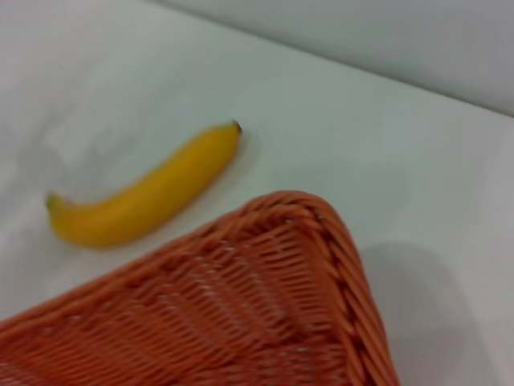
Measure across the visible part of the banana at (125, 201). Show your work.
Real span ~ 16.1 cm
Endpoints: (53, 231), (233, 159)
Span in pixels = sqrt((233 - 53)**2 + (231 - 159)**2) = 194 px
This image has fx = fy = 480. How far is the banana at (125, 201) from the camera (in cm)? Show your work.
Distance from the camera = focal length * real span / span in pixels = 480 * 16.1 / 194 = 39.8 cm
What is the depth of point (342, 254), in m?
0.25
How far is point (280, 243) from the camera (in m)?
0.27
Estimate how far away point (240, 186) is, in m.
0.40
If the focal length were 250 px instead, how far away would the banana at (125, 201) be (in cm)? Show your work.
Distance from the camera = focal length * real span / span in pixels = 250 * 16.1 / 194 = 20.7 cm
